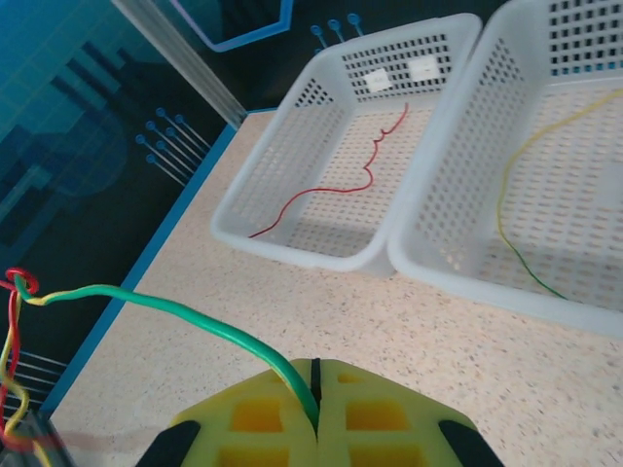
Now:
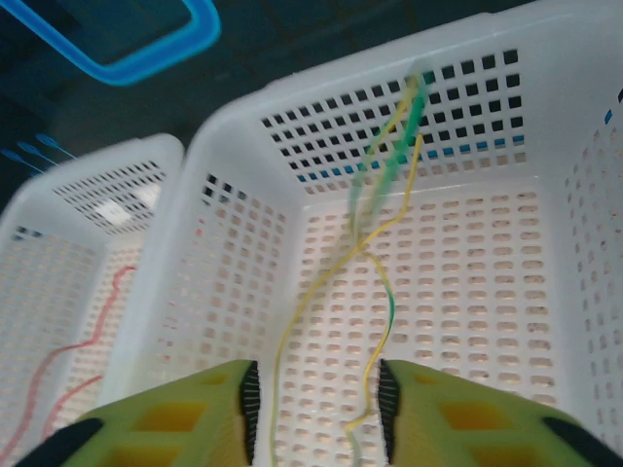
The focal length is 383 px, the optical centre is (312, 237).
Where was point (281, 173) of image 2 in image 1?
[540, 54]
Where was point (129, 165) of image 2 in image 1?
[421, 38]
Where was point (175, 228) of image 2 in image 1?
[478, 62]
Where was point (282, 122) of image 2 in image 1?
[566, 7]
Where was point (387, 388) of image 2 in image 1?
on the gripper
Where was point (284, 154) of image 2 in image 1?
[552, 37]
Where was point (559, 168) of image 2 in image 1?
out of view
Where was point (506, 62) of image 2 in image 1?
out of view
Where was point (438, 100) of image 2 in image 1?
out of view
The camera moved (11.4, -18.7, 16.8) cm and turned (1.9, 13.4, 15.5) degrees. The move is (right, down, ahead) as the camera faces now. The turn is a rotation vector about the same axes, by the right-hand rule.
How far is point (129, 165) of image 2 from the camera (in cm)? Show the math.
Same point in image 1: (421, 38)
Lens distortion: small
With the camera's turn undone = (421, 38) rotated by (-1.9, -13.4, -15.5) degrees = (276, 49)
Disparity in x = 276 − 129 = 147 px
Pixels from centre = 276 − 312 = -36 px
Depth = (focal length × move right − pixels from centre × move ahead) / disparity = (383 × 11.4 − (-36) × 16.8) / 147 = (4366.2 − (-604.8)) / 147 = 4971 / 147 = 33.8 cm
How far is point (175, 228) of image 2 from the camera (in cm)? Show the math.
Same point in image 1: (478, 62)
Lens distortion: small
With the camera's turn undone = (478, 62) rotated by (-1.9, -13.4, -15.5) degrees = (333, 62)
Disparity in y = 62 − 228 = -166 px
Pixels from centre = 62 − 237 = -175 px
Depth = (focal length × move down − pixels from centre × move ahead) / disparity = (383 × (-18.7) − (-175) × 16.8) / (-166) = (-7162.1 − (-2940)) / (-166) = -4222.1 / (-166) = 25.4 cm
